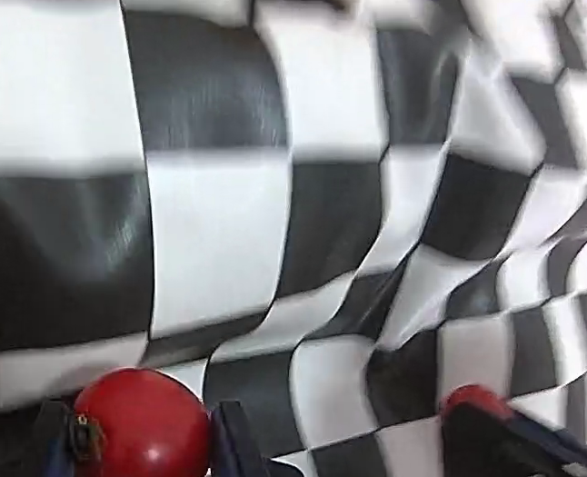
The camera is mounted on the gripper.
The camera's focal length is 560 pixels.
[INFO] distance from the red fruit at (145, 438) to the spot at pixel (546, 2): 0.239 m
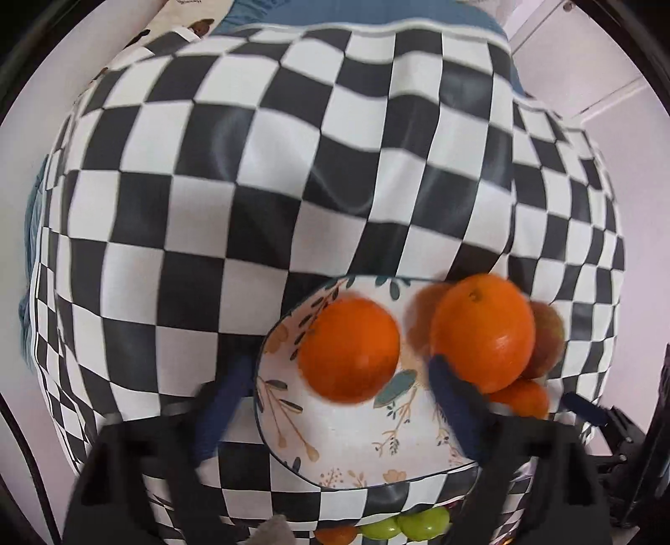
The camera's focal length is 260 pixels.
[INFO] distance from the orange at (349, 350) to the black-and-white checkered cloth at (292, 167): 0.101 m
